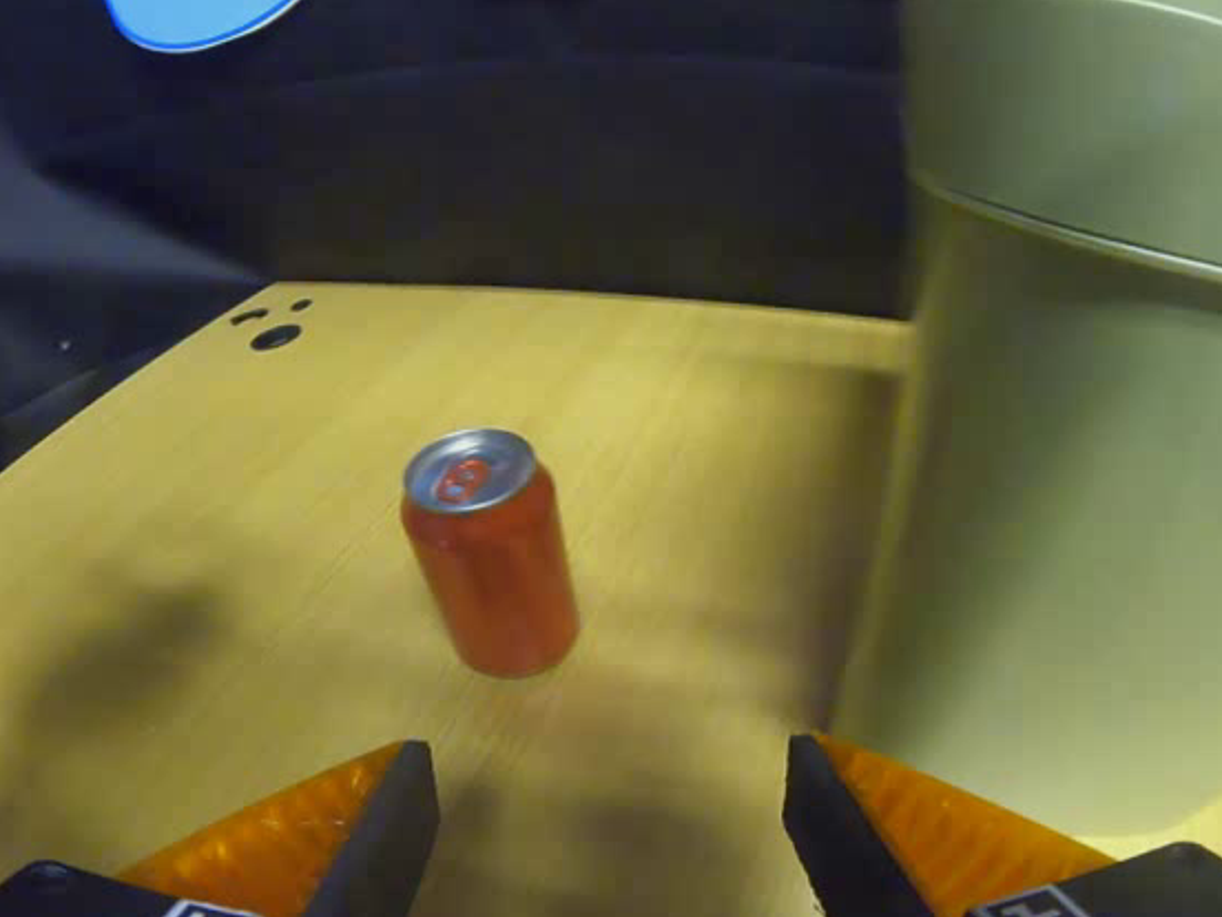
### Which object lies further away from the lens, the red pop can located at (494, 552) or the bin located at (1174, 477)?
The red pop can.

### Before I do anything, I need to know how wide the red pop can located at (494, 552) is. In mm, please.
About 59mm.

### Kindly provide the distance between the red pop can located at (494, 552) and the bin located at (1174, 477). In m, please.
About 0.221m.

